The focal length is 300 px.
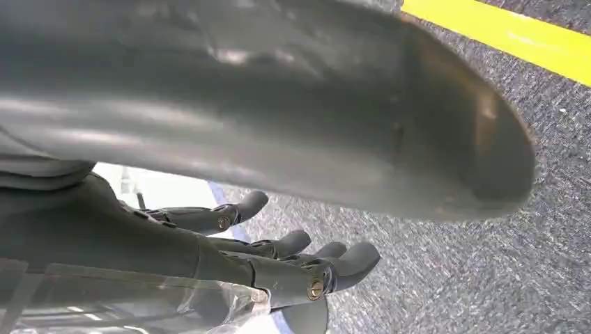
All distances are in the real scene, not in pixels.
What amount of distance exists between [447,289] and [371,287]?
209 millimetres

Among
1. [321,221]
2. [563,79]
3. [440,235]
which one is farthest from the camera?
[321,221]

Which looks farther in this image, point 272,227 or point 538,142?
point 272,227

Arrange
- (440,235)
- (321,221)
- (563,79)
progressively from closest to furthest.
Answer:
(563,79)
(440,235)
(321,221)

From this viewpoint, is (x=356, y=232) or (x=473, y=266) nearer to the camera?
(x=473, y=266)

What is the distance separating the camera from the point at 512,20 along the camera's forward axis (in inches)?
20.31

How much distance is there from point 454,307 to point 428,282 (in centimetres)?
6.8

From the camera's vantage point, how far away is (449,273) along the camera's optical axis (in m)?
0.626

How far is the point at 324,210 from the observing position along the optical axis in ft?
3.053

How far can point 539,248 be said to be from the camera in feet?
1.645

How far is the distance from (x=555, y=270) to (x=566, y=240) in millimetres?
55

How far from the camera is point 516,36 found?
514mm

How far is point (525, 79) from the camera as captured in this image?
0.504 m

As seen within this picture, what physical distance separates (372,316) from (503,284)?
35.6cm

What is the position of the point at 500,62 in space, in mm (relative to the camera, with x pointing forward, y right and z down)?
(532, 365, -190)

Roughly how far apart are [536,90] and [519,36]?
0.327 ft

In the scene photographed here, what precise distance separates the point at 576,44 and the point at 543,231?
11.71 inches

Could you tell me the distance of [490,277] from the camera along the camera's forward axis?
563mm

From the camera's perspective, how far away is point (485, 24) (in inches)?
21.61

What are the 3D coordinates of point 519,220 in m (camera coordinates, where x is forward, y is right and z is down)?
(0.521, 0.390, 0.091)

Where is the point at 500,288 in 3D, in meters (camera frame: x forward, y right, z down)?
(0.551, 0.378, 0.221)

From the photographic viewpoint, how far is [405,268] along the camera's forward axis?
2.322 feet

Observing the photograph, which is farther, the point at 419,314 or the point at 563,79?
the point at 419,314
